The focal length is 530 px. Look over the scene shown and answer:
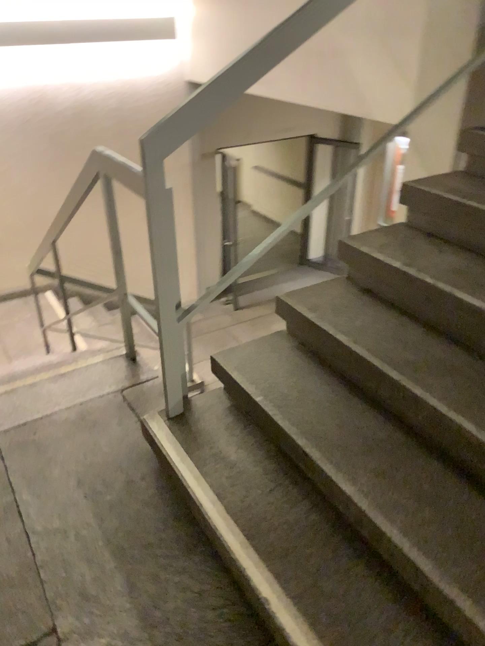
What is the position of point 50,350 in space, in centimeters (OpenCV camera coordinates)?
(-108, 20, 301)

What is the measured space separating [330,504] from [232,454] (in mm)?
361

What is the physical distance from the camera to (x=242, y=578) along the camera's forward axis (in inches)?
54.3

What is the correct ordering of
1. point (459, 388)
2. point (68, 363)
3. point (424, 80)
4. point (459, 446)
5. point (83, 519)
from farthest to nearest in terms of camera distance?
point (424, 80) > point (68, 363) > point (83, 519) > point (459, 388) > point (459, 446)

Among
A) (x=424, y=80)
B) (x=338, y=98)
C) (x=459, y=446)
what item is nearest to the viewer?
(x=459, y=446)

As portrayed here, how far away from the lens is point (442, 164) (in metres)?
3.24

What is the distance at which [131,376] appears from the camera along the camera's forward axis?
92.8 inches

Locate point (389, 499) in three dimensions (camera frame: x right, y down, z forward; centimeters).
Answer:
(37, 46, 134)

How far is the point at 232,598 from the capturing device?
145 centimetres

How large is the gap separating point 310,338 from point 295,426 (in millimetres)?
399

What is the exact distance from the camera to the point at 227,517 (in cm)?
148

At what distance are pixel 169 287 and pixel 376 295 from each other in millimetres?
757

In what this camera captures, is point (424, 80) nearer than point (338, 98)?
Yes

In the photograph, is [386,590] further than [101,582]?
No

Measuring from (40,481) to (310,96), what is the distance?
145 inches

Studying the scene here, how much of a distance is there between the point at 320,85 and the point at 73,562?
3909 millimetres

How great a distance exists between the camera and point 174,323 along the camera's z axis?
175 cm

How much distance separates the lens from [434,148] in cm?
323

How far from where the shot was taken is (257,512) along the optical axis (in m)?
1.50

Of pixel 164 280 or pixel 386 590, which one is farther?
pixel 164 280

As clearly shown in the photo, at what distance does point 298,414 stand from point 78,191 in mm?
1289

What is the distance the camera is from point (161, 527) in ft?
5.40

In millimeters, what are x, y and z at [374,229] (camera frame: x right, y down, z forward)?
(514, -336, 2070)
